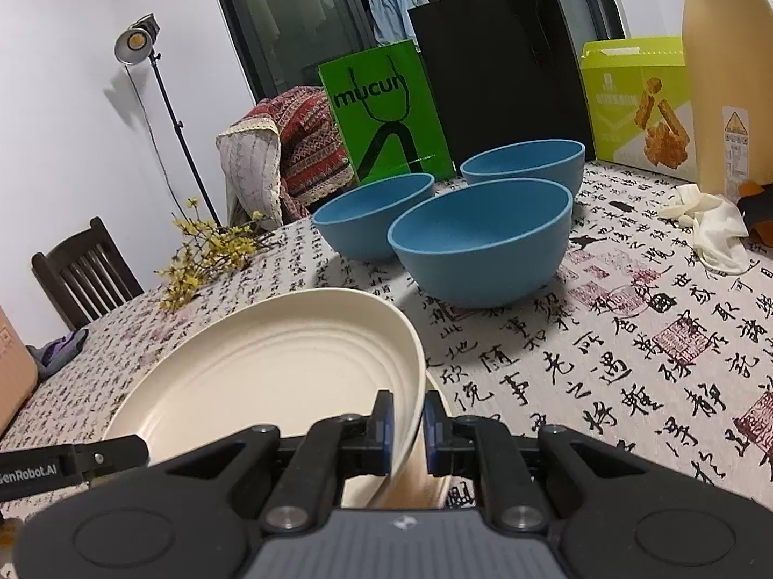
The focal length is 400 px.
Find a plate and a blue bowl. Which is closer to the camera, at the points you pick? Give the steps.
Plate: pixel (296, 360), depth ≈ 21.4 cm
Blue bowl: pixel (487, 248), depth ≈ 24.7 cm
Comparison: 21.4 < 24.7
Closer to the camera: plate
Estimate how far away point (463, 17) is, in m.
0.533
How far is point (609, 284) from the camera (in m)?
0.294
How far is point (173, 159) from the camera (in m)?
1.586
